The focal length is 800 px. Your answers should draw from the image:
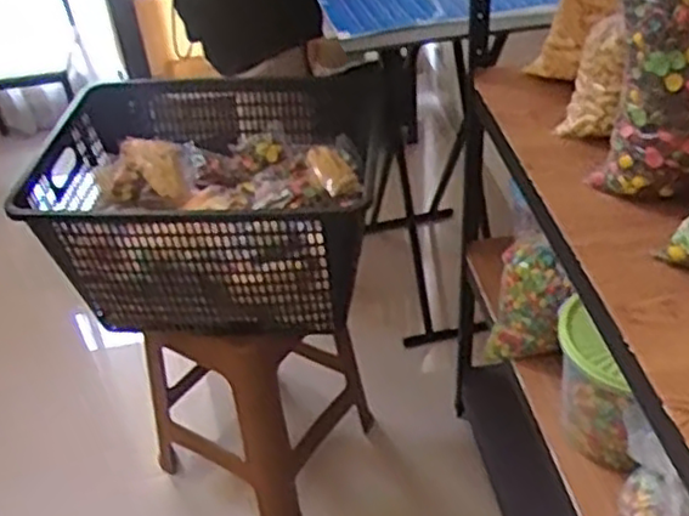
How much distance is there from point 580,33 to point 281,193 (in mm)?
553

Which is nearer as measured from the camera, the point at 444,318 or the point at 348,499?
the point at 348,499

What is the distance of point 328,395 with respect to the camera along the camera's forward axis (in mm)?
1659

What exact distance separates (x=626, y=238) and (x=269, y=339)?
672mm

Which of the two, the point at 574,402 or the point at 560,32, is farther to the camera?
the point at 560,32

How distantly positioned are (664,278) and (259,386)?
2.584 ft

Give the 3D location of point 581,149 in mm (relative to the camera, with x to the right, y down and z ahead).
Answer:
(332, -151, 1124)

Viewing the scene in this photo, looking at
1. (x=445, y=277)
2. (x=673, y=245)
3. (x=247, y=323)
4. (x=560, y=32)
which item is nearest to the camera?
(x=673, y=245)

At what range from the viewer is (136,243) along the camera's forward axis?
47.03 inches

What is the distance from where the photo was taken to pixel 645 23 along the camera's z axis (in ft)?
2.969

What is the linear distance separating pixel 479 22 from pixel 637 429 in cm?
67.7

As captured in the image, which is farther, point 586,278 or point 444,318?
point 444,318

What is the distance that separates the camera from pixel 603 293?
89.6cm

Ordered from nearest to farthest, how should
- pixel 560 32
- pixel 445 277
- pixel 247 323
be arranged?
pixel 560 32
pixel 247 323
pixel 445 277

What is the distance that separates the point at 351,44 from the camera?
4.538 ft

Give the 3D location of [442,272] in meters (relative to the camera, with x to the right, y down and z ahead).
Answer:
(0.320, 0.048, 2.604)

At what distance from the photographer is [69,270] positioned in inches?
49.22

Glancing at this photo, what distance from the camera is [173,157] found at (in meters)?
1.441

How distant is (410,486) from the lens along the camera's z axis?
177.1cm

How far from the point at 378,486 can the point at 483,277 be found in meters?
0.546

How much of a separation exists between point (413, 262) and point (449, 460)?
2.534 ft

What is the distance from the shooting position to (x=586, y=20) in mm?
1181

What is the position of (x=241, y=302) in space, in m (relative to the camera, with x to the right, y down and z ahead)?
(-0.169, 0.074, 1.311)
